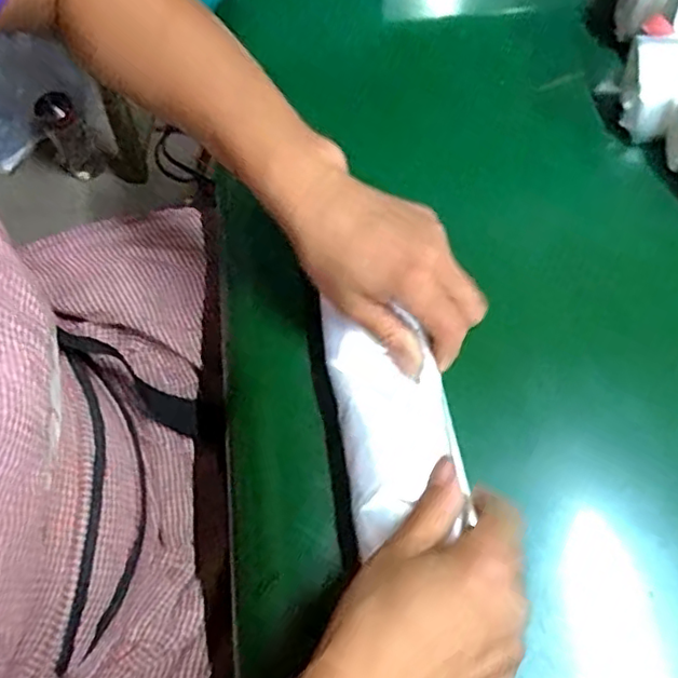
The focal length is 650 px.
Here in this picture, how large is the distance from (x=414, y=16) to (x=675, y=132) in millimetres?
251

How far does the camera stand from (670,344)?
0.501 metres

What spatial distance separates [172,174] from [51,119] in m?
0.233

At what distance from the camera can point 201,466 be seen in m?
0.500

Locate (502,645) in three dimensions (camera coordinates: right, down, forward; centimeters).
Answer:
(6.8, 12.8, 27.3)

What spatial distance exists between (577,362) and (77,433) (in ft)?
1.336

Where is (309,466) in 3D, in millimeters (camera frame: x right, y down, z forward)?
(-17, 74, 378)

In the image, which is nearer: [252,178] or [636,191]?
[252,178]

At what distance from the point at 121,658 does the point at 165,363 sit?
20.6 cm

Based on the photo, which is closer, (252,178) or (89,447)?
(252,178)

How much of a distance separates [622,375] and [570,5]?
1.045 feet

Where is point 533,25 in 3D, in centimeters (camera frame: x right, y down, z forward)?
(16.6, -26.7, 55.6)

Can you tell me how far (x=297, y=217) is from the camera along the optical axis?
348mm

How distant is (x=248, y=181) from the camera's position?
354 mm

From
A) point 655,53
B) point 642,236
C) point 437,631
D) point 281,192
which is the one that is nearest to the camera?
point 437,631

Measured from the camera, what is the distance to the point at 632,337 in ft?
1.734

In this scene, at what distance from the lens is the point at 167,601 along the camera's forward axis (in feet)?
1.439

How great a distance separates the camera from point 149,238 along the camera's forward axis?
53.3cm

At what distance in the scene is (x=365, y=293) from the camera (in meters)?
0.347

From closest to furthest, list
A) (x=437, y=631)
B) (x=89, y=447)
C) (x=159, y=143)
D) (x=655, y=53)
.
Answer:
1. (x=437, y=631)
2. (x=89, y=447)
3. (x=655, y=53)
4. (x=159, y=143)

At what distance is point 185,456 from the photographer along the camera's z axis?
500 mm

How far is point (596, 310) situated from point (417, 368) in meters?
0.262
